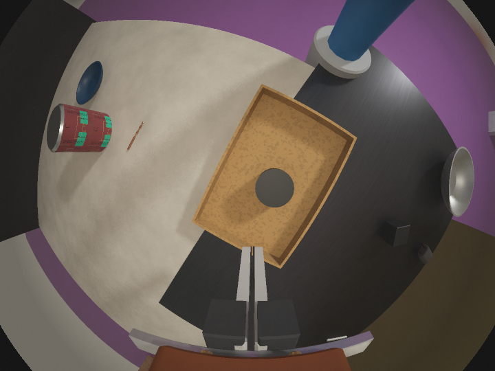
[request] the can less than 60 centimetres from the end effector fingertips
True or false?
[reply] true
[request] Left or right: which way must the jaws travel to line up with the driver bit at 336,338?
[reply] right
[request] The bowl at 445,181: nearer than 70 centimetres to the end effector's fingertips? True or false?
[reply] true
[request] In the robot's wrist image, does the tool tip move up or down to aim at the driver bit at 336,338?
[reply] down
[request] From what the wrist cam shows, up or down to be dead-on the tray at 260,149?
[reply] up
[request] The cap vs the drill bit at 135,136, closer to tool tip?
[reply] the cap
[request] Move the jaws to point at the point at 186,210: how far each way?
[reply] left: 9.4 centimetres, up: 0.6 centimetres
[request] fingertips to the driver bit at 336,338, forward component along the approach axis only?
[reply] approximately 6.4 centimetres
